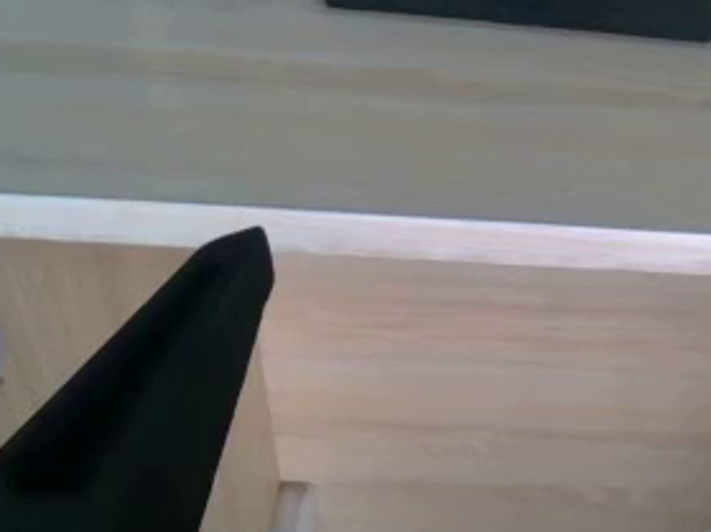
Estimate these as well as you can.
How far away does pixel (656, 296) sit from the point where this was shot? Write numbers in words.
Eight hundred fifty-six millimetres

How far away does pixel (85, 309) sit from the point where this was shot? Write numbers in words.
Five hundred seventy-two millimetres

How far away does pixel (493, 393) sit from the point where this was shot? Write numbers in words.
Nine hundred sixty-four millimetres

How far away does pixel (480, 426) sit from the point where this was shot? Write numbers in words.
Nine hundred ninety-six millimetres

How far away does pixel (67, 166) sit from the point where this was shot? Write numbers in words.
Three hundred six millimetres

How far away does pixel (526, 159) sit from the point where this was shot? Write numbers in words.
Three hundred eleven millimetres

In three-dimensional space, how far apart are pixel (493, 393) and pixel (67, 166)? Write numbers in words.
Seven hundred twenty-nine millimetres

